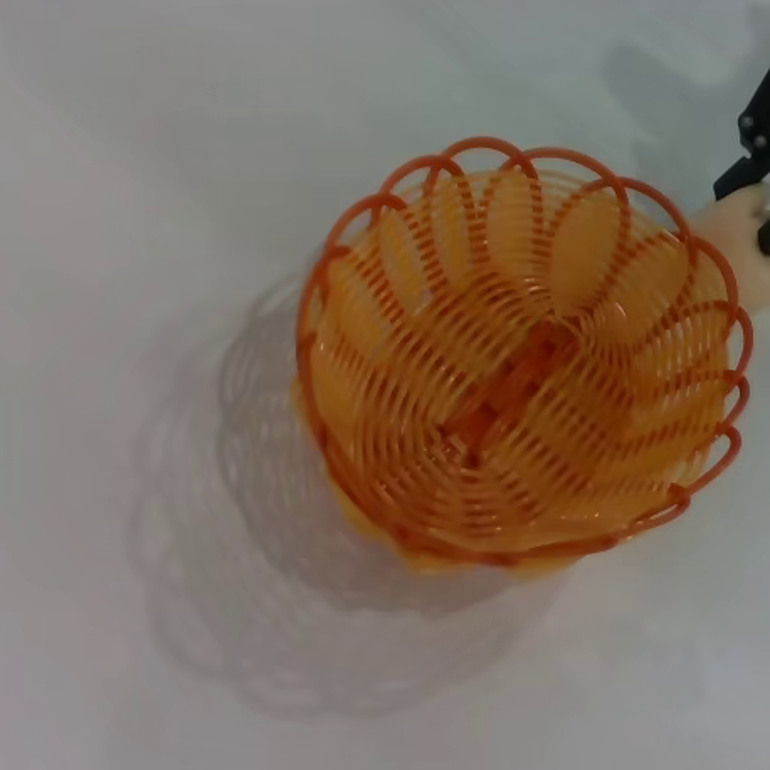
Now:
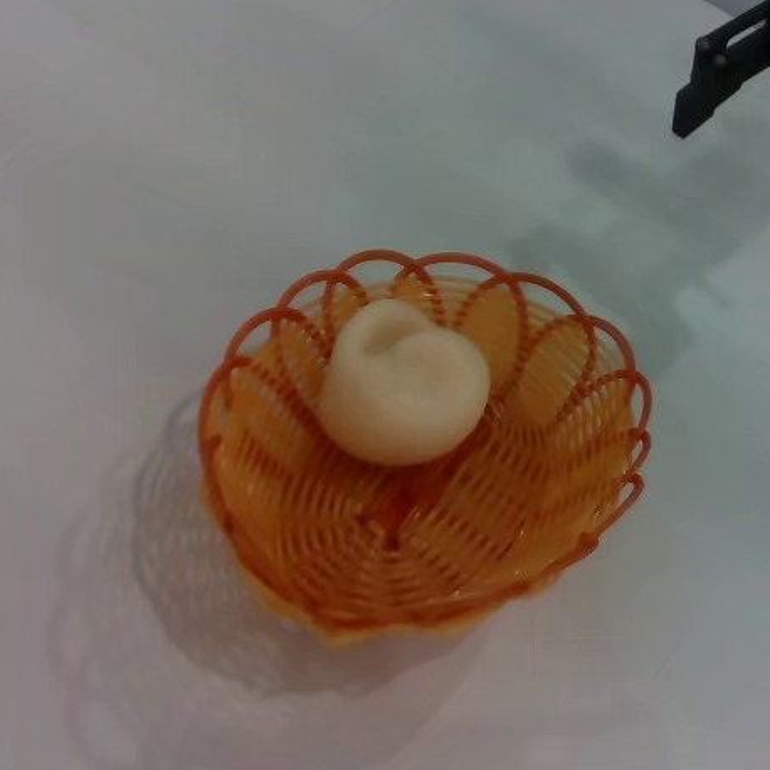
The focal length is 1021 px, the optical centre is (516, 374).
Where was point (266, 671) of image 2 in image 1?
[344, 577]
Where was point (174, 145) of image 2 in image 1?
[265, 2]
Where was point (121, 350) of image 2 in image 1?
[207, 226]
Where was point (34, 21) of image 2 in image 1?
out of view
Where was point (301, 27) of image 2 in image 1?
out of view
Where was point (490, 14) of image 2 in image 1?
out of view
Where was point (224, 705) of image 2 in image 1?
[302, 608]
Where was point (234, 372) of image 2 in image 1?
[332, 264]
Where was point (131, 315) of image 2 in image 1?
[218, 188]
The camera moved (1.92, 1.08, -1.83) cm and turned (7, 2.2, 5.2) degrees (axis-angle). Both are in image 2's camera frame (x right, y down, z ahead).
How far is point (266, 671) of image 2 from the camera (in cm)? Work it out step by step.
Same point in image 1: (344, 577)
Lens distortion: small
With the camera's turn undone = (344, 577) rotated by (-7, -2.2, -5.2) degrees = (323, 730)
Parallax in y = 730 - 671 = 59 px
Pixels from centre = 730 - 374 = 356 px
Depth = (focal length * move down - pixels from centre * move ahead) / parallax = (1021 * 1.08 - 356 * (-1.83)) / 59 = (1102.68 - (-651.48)) / 59 = 1754.16 / 59 = 29.7 cm
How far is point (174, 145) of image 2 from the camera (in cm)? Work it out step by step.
Same point in image 1: (265, 2)
Lens distortion: small
With the camera's turn undone = (265, 2) rotated by (-7, -2.2, -5.2) degrees = (206, 160)
Parallax in x = 206 - 174 = 32 px
Pixels from centre = 206 - 516 = -310 px
Depth = (focal length * move right - pixels from centre * move ahead) / parallax = (1021 * 1.92 - (-310) * (-1.83)) / 32 = (1960.32 - 567.3) / 32 = 1393.02 / 32 = 43.5 cm
